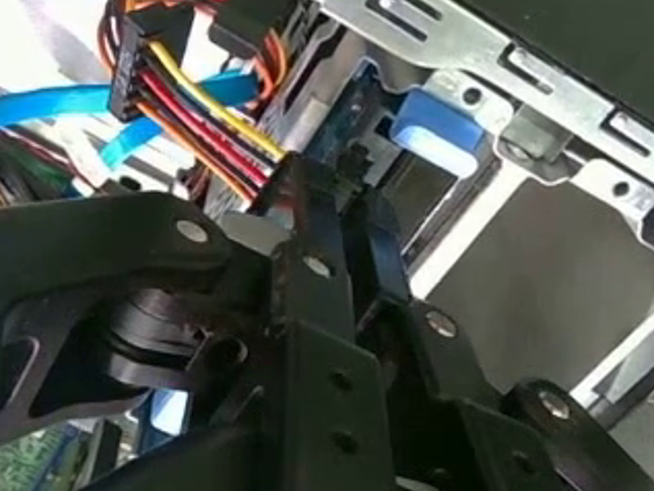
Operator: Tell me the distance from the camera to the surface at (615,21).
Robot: 129 millimeters.
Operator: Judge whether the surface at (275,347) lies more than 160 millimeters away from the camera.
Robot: Nope.
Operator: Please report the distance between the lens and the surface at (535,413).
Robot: 115 millimeters.
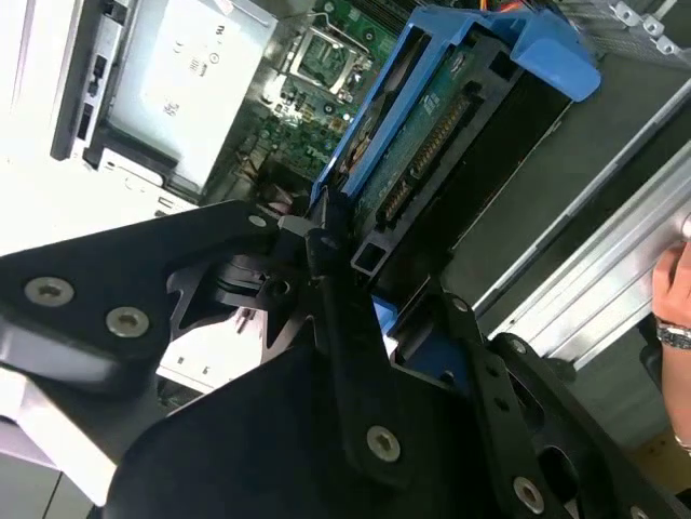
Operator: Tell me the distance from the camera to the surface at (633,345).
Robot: 1716 millimeters.
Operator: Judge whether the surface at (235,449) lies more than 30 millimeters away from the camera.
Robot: Yep.
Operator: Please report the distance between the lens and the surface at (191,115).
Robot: 292 millimeters.
